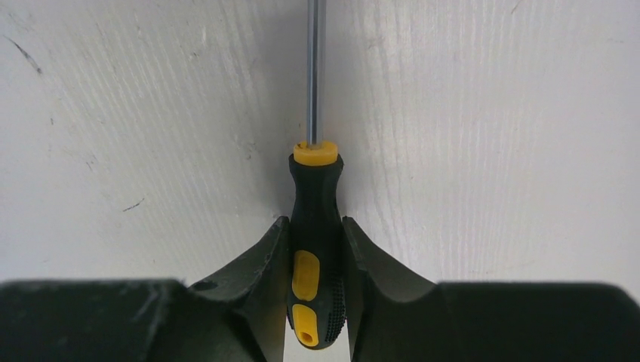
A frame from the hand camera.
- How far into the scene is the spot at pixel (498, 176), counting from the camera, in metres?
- I'd estimate 0.146 m.
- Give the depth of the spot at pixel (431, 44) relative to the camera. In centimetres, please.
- The camera is 11.7 cm from the spot at pixel (431, 44).
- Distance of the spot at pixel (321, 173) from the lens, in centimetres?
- That's 11.9 cm.
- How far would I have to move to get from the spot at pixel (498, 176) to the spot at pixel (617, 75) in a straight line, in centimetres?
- Straight line: 5.6 cm.
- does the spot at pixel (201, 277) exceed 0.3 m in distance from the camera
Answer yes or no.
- No
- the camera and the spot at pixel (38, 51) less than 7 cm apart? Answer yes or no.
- No
